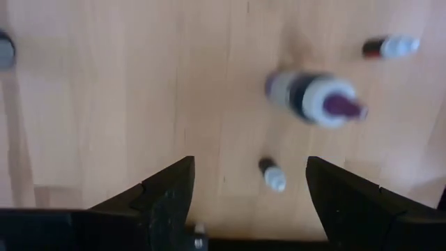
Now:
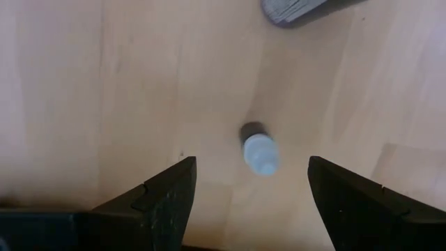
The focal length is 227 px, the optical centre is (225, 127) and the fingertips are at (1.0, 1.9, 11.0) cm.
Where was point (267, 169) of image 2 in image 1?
[278, 186]
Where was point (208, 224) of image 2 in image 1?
[241, 223]
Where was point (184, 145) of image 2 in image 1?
[225, 173]
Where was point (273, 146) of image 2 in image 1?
[280, 171]
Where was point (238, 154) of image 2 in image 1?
[259, 178]
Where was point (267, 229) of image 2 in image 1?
[279, 223]
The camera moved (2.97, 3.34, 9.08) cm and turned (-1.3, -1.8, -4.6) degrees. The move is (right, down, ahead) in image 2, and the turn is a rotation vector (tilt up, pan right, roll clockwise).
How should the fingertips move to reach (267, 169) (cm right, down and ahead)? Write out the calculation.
Same point in image 1: (278, 186)
Lens distortion: small, but the parallax is too slight for a reliable depth
Estimated depth ≈ 12.8 cm
Right of the camera = (x − centre x) × depth / focal length = (267 − 225) × 12.8 / 227 = 2.4 cm
Down from the camera = (y − centre y) × depth / focal length = (169 − 127) × 12.8 / 227 = 2.4 cm
From the fingertips = (right, down, depth) − fingertips = (2.4, 2.4, 12.8) − (1.0, 1.9, 11.0) = (1.4, 0.5, 1.8) cm
Between the fingers? no
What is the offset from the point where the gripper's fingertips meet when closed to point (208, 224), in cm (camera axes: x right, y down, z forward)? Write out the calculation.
Same point in image 1: (241, 223)
Lens distortion: small
Without the rotation = (241, 223) rotated by (1.3, 1.8, 4.6) degrees = (240, 218)
Shift in x = 240 − 208 = 32 px
Pixels from centre = 240 − 225 = 15 px
Depth = (focal length × move right − pixels from centre × move ahead) / shift = (227 × 2.97 − 15 × 9.08) / 32 = (674.19 − 136.2) / 32 = 537.99 / 32 = 16.8 cm
Right of the camera = (x − centre x) × depth / focal length = (208 − 225) × 16.8 / 227 = -1.3 cm
Down from the camera = (y − centre y) × depth / focal length = (224 − 127) × 16.8 / 227 = 7.2 cm
From the fingertips = (right, down, depth) − fingertips = (-1.3, 7.2, 16.8) − (1.0, 1.9, 11.0) = (-2.3, 5.3, 5.8) cm
Between the fingers? no
